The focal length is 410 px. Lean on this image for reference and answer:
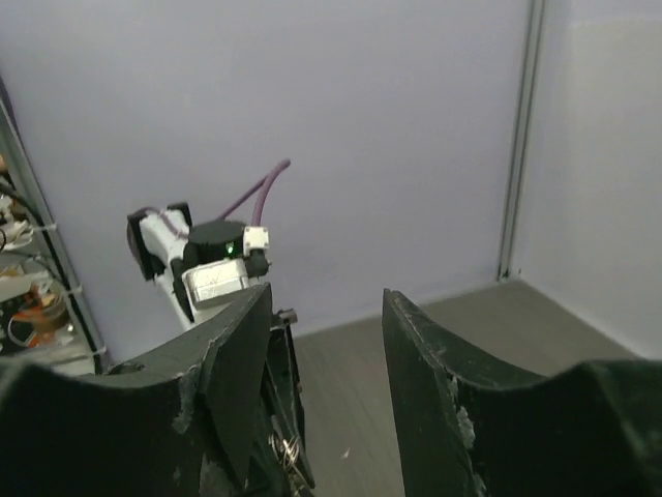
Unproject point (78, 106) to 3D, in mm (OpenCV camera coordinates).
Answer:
(-416, -232, 655)

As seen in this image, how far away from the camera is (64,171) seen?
68.7cm

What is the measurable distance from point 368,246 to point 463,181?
0.274 m

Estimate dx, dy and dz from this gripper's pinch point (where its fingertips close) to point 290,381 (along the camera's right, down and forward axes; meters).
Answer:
(-0.030, 0.085, 0.162)

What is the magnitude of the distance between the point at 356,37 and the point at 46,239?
2.190 ft

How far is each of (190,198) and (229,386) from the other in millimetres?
736

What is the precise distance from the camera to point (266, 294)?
141 millimetres

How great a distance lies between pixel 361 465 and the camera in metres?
0.614

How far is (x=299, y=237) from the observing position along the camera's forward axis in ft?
2.884

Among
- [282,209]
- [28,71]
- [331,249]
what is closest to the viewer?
[28,71]

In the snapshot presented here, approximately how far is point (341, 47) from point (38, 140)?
544mm

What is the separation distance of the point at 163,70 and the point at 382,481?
29.01 inches

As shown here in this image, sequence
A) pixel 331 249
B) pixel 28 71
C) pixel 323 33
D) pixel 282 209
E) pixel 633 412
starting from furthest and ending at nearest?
pixel 331 249 > pixel 282 209 > pixel 323 33 > pixel 28 71 > pixel 633 412

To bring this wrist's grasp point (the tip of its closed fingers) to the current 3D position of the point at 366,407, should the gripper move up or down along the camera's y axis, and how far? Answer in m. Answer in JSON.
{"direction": "down", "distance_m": 0.263}

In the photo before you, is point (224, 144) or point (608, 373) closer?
point (608, 373)

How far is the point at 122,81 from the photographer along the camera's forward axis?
2.171 feet

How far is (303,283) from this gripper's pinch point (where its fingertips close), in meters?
0.784

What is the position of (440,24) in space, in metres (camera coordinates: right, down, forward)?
(0.211, -0.439, 0.789)

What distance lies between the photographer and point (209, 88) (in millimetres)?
706

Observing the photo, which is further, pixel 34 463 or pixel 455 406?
pixel 455 406

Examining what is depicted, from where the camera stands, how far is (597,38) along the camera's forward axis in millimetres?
748

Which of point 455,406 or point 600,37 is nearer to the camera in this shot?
point 455,406

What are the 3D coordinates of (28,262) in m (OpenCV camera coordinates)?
(-0.675, 0.032, 0.890)

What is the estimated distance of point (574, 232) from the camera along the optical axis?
0.888m

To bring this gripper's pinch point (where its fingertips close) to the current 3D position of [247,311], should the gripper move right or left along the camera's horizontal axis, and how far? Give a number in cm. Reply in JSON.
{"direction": "left", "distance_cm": 2.1}

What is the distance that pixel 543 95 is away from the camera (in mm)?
890

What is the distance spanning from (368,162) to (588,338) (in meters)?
0.586
